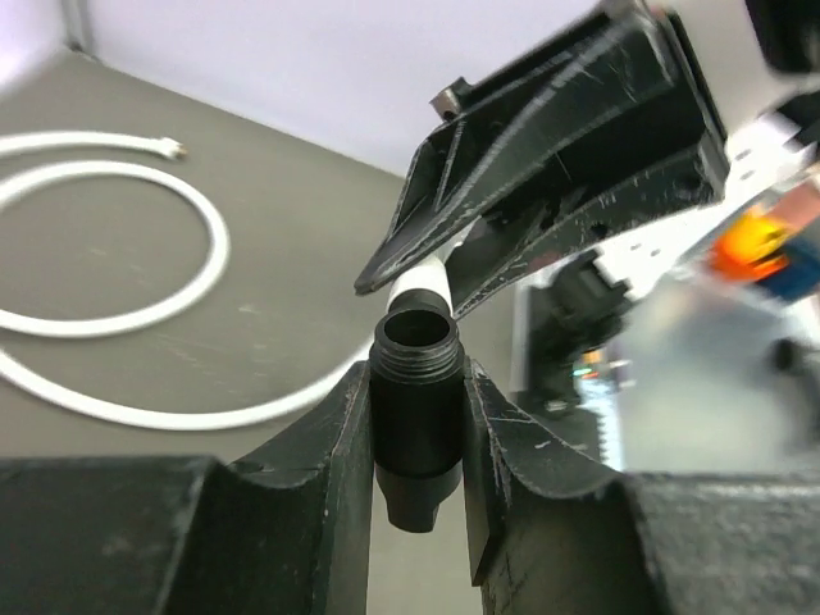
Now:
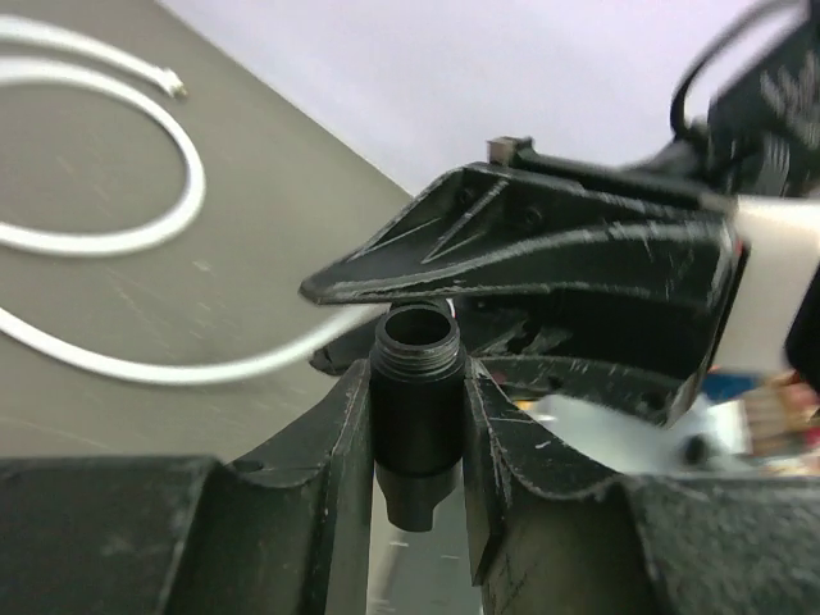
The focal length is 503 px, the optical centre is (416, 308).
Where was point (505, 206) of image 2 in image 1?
moved
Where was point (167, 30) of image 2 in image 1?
[150, 100]
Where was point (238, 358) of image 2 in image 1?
[305, 384]
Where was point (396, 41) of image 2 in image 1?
[365, 39]
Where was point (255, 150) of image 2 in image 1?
[263, 186]
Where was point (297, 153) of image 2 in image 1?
[303, 176]
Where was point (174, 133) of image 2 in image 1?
[185, 192]
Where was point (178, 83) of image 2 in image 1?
[176, 145]
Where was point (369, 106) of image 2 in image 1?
[357, 111]
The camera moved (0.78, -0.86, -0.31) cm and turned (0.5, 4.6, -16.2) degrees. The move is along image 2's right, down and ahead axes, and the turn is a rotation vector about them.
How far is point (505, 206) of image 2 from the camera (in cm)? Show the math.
Same point in image 1: it moved, so can't triangulate
Estimated depth ≈ 17.7 cm
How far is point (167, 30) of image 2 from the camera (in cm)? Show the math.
Same point in image 1: (150, 100)
Lens distortion: small
Without the rotation = (150, 100) rotated by (-0.5, -4.6, 16.2) degrees = (170, 22)
Parallax in y = 22 - 30 = -8 px, too small to triangulate
Estimated depth ≈ 67.0 cm
